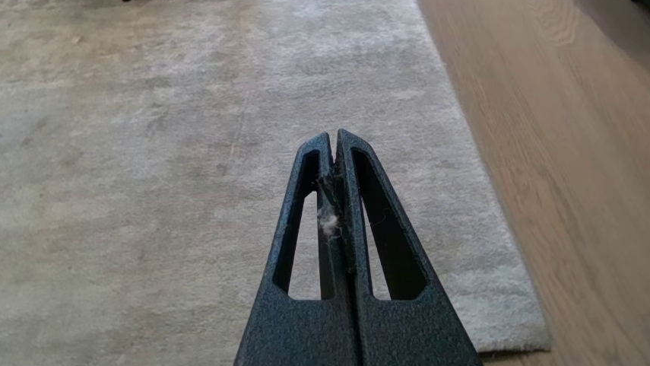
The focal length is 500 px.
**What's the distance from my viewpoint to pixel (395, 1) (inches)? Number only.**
48.9

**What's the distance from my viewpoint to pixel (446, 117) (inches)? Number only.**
39.3

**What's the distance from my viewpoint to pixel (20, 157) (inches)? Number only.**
36.5

